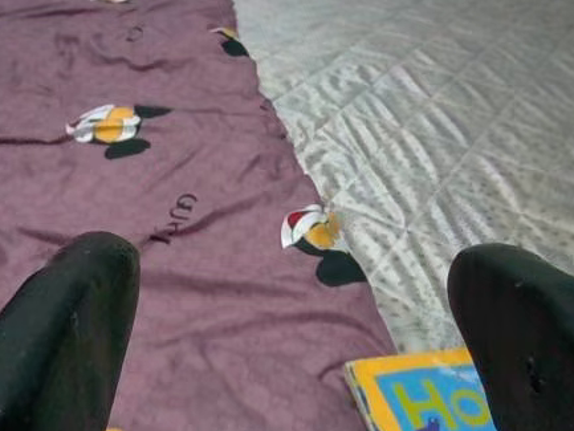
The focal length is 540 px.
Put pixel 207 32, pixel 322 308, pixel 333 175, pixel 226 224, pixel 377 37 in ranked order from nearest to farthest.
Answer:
pixel 322 308 → pixel 226 224 → pixel 333 175 → pixel 207 32 → pixel 377 37

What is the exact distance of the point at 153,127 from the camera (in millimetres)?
701

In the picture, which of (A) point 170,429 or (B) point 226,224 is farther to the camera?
(B) point 226,224

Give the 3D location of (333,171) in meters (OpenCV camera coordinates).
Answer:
(0.057, -0.053, 0.673)

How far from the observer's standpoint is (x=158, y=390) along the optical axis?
0.370 metres

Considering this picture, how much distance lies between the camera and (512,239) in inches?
23.21

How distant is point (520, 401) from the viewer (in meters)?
0.079

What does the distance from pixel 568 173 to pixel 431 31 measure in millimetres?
442

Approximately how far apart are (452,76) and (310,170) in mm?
349

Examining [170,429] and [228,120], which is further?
[228,120]

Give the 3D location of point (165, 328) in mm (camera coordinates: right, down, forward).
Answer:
(-106, 98, 457)

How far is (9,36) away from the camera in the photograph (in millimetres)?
866

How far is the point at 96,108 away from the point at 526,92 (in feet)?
2.107

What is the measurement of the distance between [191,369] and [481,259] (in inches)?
13.01

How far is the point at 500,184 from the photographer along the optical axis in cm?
66.3

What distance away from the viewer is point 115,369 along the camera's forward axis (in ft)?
0.299

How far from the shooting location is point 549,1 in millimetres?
1167

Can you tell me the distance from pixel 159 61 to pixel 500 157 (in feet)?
1.668

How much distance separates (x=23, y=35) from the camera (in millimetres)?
871

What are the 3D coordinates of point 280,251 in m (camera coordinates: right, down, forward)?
(-0.007, 0.036, 0.535)

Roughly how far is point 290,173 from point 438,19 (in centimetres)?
60.2

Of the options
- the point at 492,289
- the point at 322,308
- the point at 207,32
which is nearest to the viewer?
the point at 492,289

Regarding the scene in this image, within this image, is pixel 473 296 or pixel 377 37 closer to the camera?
pixel 473 296
